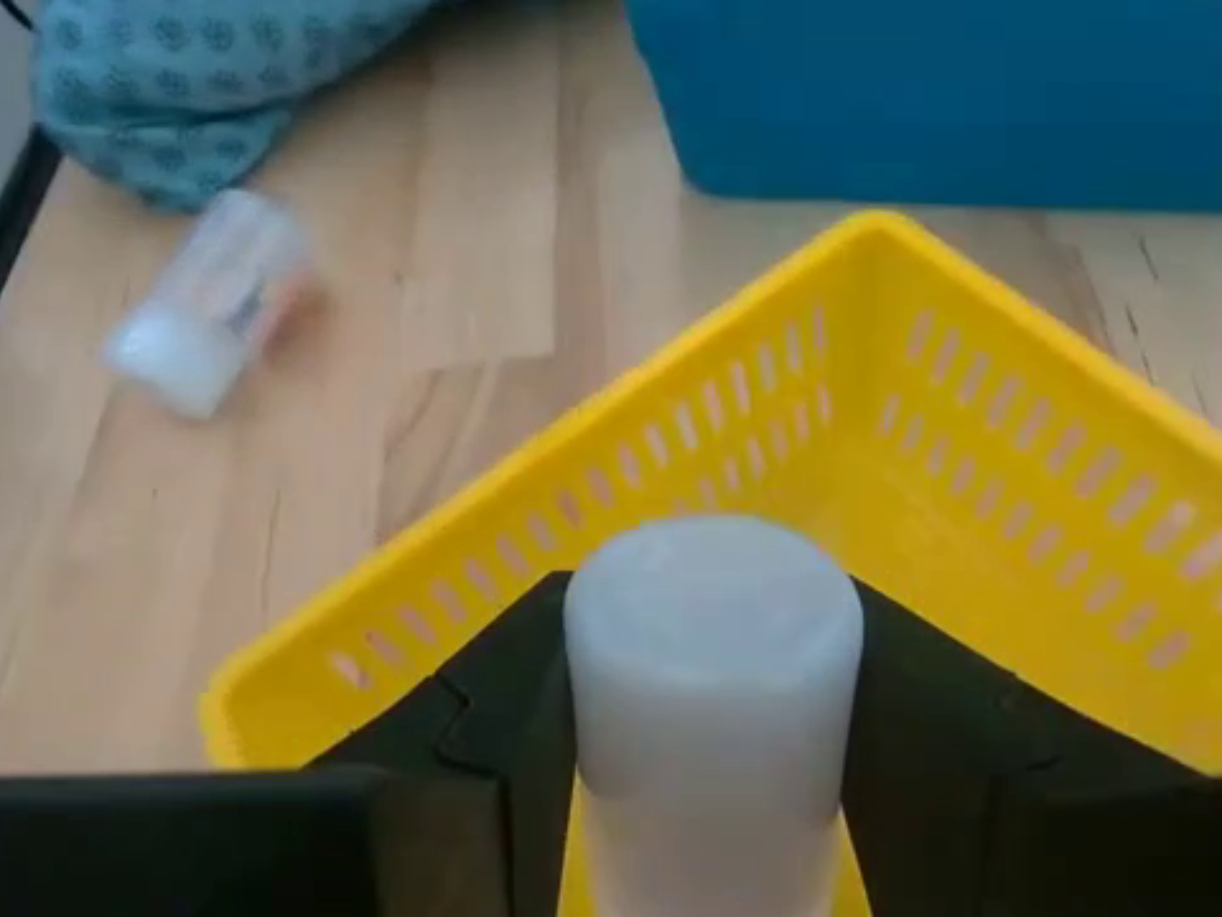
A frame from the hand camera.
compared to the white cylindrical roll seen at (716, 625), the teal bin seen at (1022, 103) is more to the right in this shot.
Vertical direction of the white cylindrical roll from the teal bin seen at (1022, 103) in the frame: down
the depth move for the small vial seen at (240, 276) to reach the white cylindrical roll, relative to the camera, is closer
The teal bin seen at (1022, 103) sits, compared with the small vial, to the right in the photo.
